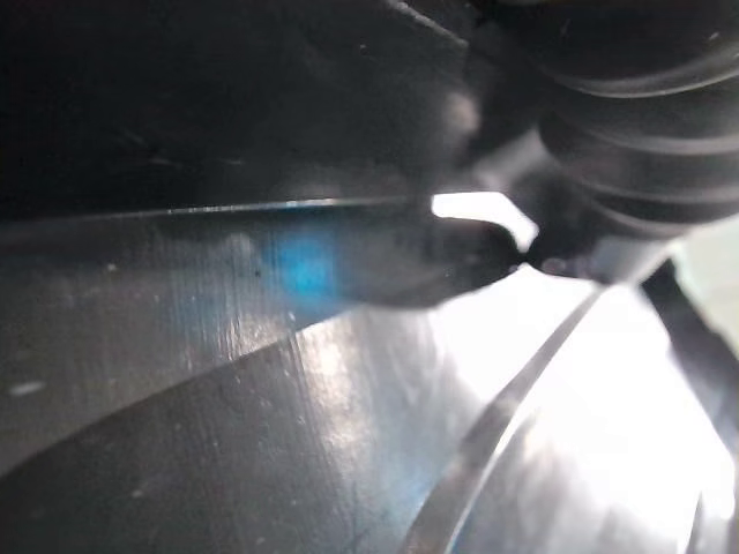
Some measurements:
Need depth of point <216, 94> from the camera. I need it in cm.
7.3 cm

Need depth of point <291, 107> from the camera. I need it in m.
0.081 m

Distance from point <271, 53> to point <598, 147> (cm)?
6.8 cm

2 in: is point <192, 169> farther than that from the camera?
yes

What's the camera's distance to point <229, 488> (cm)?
6.4 cm

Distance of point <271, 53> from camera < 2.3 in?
no

